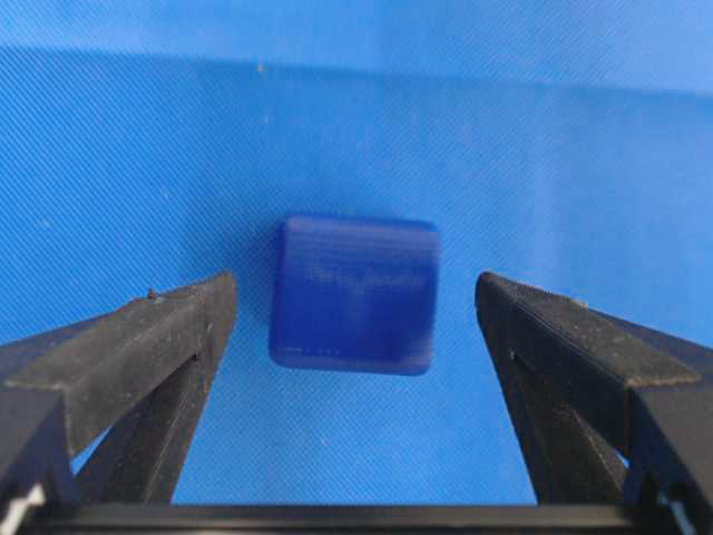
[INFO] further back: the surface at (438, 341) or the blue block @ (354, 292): The surface at (438, 341)
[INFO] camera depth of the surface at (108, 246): 208 mm
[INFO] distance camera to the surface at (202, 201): 210 mm
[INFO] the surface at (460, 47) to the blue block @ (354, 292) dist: 89 mm
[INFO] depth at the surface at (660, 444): 88 mm
